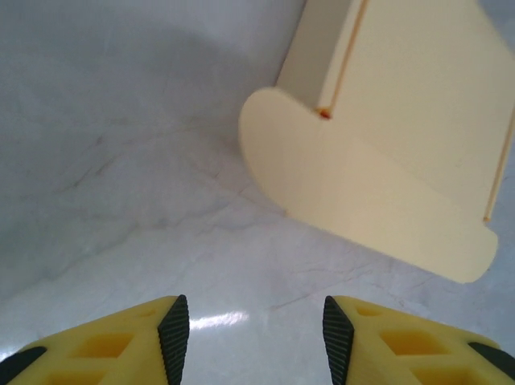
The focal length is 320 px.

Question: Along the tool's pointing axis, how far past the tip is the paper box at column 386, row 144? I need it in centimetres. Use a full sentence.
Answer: Along where the gripper points, the separation between its tips and the paper box at column 386, row 144 is 6.6 centimeters.

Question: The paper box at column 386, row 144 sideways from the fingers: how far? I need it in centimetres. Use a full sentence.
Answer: The left-right offset of the paper box at column 386, row 144 with respect to the end effector is 5.8 centimeters to the right.

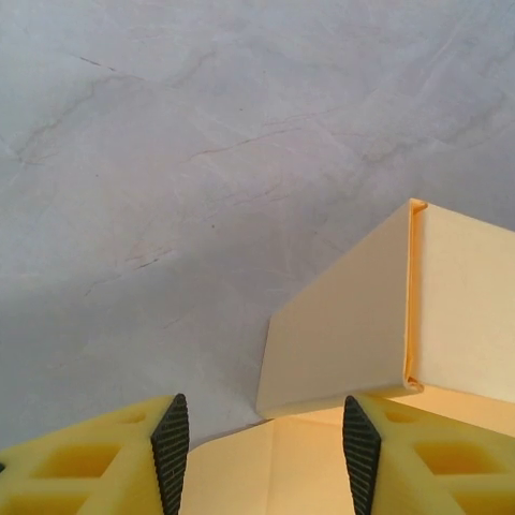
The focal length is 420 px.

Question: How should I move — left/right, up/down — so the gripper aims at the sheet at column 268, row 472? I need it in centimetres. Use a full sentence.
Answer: Pointing the fingers straight at the sheet at column 268, row 472 calls for a shift of 0.2 centimeters to the right and 6.6 centimeters down.

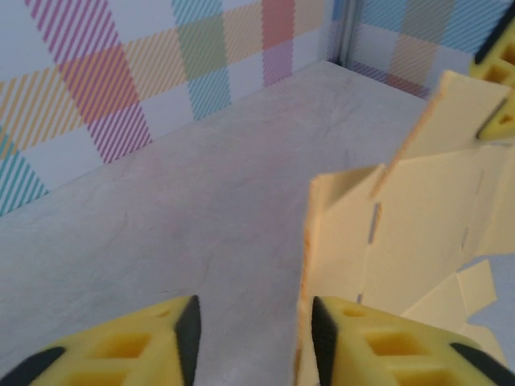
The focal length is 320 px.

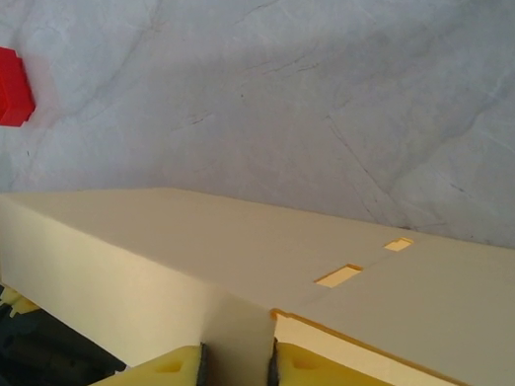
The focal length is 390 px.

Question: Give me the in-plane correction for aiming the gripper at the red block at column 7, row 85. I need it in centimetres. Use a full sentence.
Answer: The planar move that aligns the end effector with the red block at column 7, row 85 is 19.9 centimeters to the left and 2.9 centimeters up.

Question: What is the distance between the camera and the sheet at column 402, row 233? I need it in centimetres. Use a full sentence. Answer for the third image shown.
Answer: The estimated depth of the sheet at column 402, row 233 from the camera is 16.0 centimeters.

